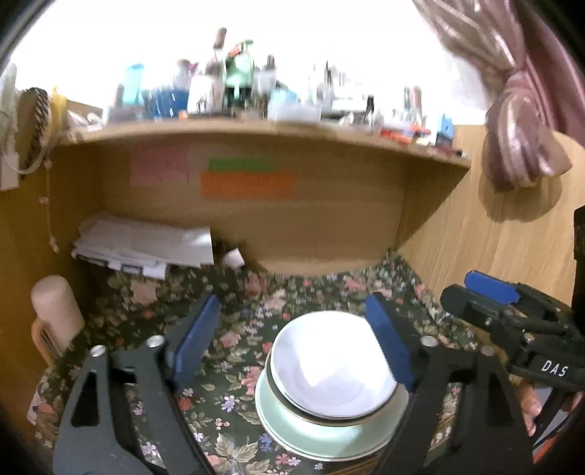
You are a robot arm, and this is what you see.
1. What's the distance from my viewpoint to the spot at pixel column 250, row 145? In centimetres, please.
44.5 cm
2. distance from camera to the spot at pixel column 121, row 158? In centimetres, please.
37.8 cm
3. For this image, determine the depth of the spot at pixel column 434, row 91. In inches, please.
16.8 in
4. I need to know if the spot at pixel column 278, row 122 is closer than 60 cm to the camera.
yes
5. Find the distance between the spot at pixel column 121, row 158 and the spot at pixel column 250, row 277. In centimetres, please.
40.7 cm
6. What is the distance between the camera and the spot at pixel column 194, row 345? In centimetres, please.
7.8 cm
